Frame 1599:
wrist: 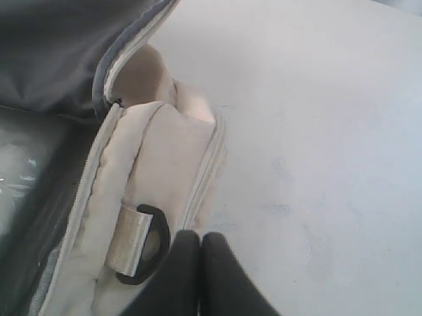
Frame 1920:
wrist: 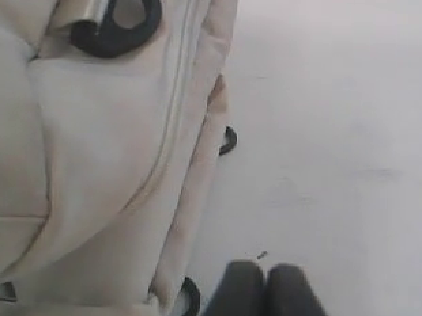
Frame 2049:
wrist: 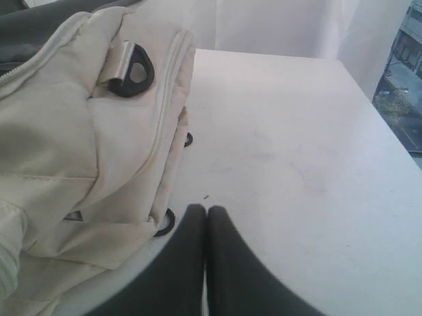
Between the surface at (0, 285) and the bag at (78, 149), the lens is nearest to the surface at (0, 285).
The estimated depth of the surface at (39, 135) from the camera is 0.177 meters.
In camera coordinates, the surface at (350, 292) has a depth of 0.292 meters.
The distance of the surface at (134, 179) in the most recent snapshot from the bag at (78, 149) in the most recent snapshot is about 0.068 meters.
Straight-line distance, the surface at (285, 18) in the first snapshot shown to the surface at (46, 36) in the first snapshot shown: 0.366 meters.
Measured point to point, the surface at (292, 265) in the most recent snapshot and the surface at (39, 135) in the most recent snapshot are 0.236 meters apart.
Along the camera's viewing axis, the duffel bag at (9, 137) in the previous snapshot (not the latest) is 0.193 meters out.
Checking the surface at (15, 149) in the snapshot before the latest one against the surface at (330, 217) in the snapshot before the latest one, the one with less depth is the surface at (15, 149) in the snapshot before the latest one.
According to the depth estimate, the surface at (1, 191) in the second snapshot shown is 0.189 meters from the camera.
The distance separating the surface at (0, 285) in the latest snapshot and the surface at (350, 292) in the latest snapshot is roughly 0.257 meters.
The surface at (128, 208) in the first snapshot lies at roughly 0.265 meters from the camera.
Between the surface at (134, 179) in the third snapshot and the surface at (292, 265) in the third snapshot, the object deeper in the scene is the surface at (292, 265) in the third snapshot.
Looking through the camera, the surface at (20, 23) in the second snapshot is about 0.239 meters away.
